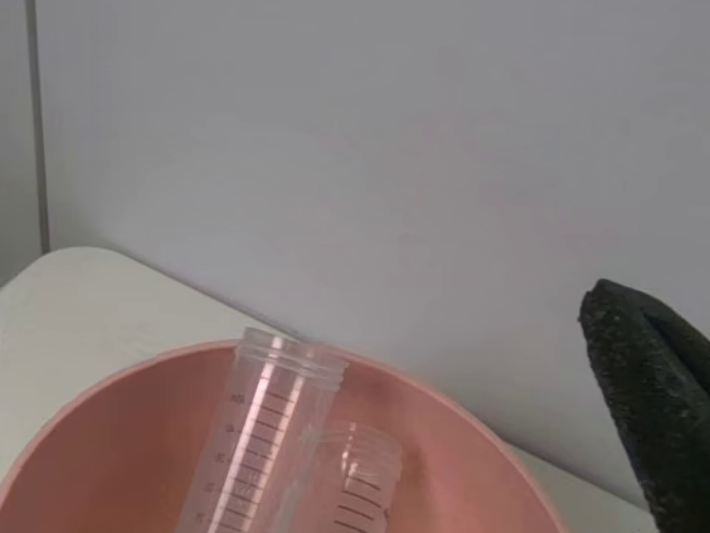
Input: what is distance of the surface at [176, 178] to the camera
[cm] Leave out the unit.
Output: 32.1
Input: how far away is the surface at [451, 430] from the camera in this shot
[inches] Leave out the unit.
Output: 9.4
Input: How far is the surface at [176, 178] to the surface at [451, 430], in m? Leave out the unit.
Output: 0.153
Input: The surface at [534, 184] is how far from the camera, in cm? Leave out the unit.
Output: 26.6
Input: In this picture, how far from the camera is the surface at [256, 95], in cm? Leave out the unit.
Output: 28.4
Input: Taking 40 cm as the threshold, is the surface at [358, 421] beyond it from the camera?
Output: no
